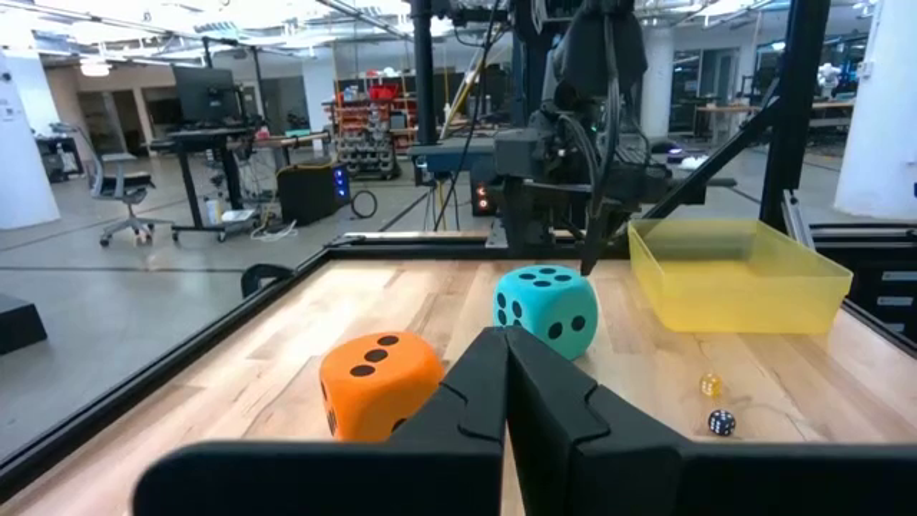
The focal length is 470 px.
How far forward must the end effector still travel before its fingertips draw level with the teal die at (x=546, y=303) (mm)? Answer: 297 millimeters.
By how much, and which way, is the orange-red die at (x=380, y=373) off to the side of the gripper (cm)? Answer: Left: 6.7 centimeters.
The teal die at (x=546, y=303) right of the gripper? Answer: Yes.
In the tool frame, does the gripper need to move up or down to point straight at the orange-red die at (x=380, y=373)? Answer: Down.
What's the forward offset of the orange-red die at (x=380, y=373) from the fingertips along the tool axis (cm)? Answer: 17.5 centimeters.
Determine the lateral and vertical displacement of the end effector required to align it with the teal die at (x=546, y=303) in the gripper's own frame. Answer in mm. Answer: Right: 67 millimeters; down: 127 millimeters.
